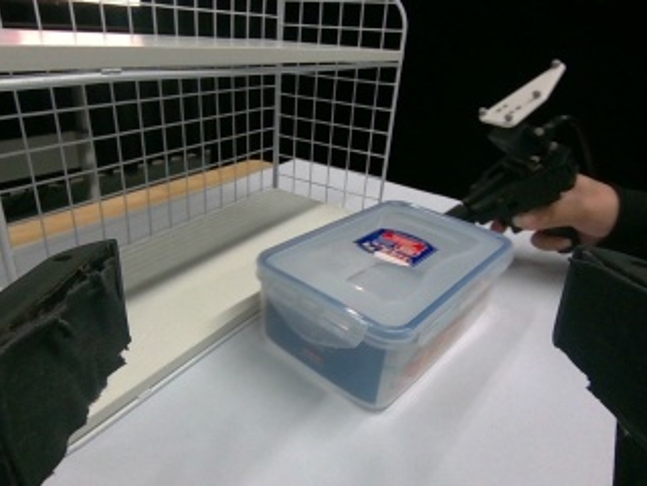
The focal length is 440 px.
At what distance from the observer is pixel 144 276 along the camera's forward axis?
1.198 ft

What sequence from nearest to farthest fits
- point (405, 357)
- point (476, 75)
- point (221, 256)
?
point (405, 357)
point (221, 256)
point (476, 75)

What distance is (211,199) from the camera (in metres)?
0.55

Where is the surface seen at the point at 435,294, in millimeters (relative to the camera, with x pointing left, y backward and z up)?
(-70, -281, -33)

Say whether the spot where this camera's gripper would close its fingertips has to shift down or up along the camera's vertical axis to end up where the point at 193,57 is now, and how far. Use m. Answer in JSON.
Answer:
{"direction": "up", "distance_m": 0.103}

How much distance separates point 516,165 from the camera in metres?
0.42

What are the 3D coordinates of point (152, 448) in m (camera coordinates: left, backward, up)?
(0.094, -0.235, -0.113)

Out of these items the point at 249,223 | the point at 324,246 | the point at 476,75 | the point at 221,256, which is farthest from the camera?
the point at 476,75

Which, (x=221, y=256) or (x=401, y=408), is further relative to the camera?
(x=221, y=256)

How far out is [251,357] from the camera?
1.020 ft

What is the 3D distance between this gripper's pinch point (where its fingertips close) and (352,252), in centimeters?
21.0

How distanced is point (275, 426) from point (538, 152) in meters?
0.32

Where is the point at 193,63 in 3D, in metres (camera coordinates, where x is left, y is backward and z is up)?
(0.067, -0.222, 0.092)

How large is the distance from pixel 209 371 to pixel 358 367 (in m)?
0.10

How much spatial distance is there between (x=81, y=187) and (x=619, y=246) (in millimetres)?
571

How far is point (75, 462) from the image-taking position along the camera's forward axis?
0.728ft

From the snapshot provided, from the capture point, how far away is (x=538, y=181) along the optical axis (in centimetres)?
39.1

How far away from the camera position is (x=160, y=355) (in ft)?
0.93

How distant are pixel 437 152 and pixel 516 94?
18.78 inches

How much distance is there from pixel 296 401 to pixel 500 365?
15.6 centimetres

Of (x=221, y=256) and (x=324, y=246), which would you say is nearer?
(x=324, y=246)

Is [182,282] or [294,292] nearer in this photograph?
[294,292]

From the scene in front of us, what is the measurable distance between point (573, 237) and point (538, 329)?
0.370ft

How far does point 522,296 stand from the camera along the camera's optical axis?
1.386 ft

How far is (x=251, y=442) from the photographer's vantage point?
24.6 cm

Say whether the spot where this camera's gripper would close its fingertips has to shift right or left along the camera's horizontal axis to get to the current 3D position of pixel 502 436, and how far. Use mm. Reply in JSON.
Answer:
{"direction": "right", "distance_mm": 104}

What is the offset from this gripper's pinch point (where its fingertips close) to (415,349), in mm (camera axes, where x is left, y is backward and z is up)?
(-50, -145, -54)
